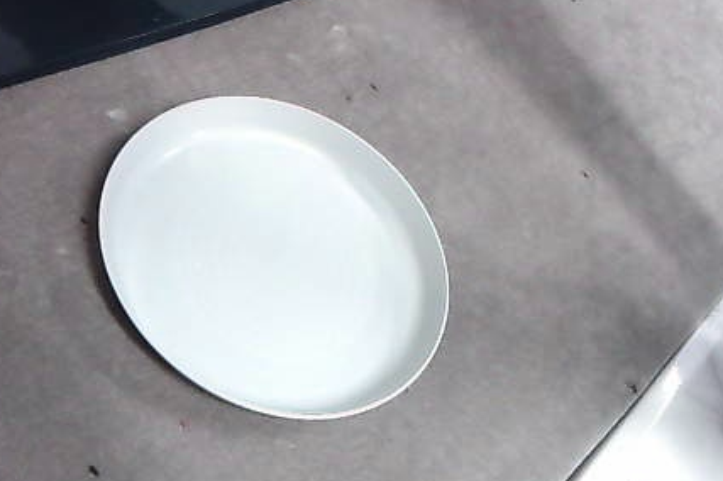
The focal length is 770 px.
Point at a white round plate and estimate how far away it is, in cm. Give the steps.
Position in the image: (271, 253)
Endpoints: (143, 127), (404, 388)
Size in pixels = √((404 − 143)² + (388 − 127)²) = 369 px
Real size ≈ 18.7 cm
Distance = focal length × real size / size in pixels = 770 × 18.7 / 369 = 39.0 cm
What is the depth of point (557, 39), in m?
0.608
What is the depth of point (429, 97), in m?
0.515
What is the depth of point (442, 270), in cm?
43.3
